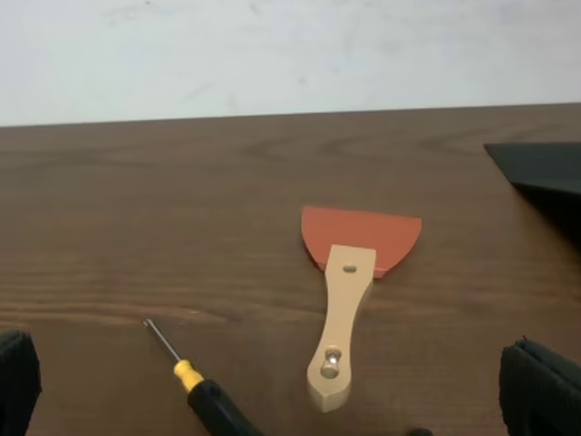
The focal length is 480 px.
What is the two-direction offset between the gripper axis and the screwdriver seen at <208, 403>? Left: 3.4 cm, then down: 14.0 cm.
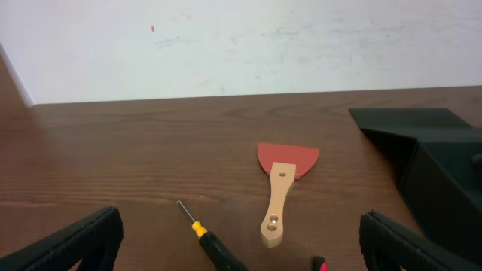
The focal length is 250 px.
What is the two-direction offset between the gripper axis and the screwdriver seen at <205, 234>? Left: 4.0 cm, then down: 14.0 cm.
